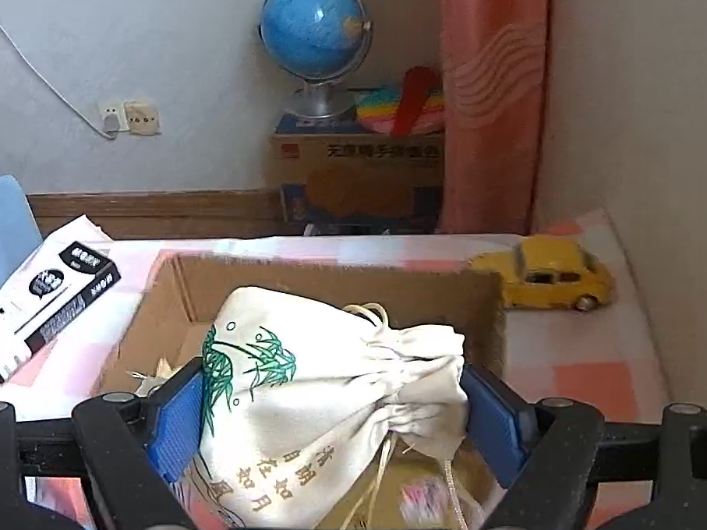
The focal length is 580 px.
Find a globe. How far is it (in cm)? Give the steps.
Pixel: (314, 24)
Edge pixels: (274, 60), (370, 21)
Span in pixels = sqrt((370 - 274)^2 + (60 - 21)^2) = 104 px
True span: about 18.9 cm
Depth = focal length * true span / span in pixels = 580 * 18.9 / 104 = 105.4 cm
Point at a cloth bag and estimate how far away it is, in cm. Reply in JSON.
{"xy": [337, 406], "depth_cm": 12.3}
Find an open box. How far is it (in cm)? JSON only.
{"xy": [330, 281], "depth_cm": 38.3}
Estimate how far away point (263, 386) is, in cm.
12.3
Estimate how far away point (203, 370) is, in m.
0.125
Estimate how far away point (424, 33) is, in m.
1.158
